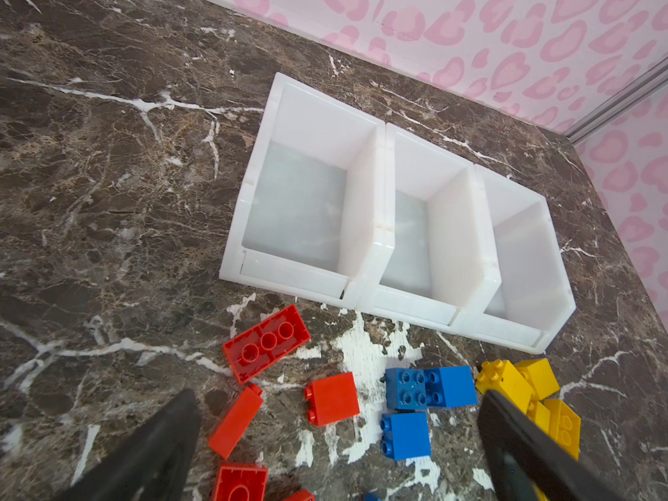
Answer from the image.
As seen in the photo, from the gripper the blue brick at (406, 443) is off to the right.
The way the red lego at (266, 343) must go, vertically in the frame, to land at the blue brick at (406, 443) is down.
To place the blue brick at (406, 443) at the red lego at (266, 343), the robot would have to move it horizontally to the left in the image.
